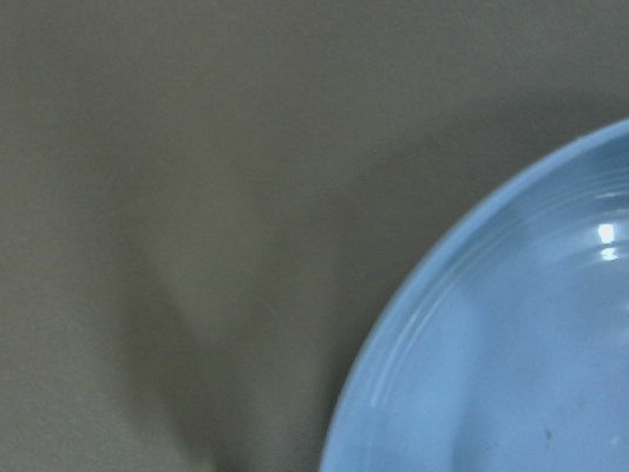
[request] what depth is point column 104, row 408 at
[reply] 5.6 inches.
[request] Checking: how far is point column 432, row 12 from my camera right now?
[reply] 5.5 inches.
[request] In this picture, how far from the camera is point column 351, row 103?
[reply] 5.5 inches.
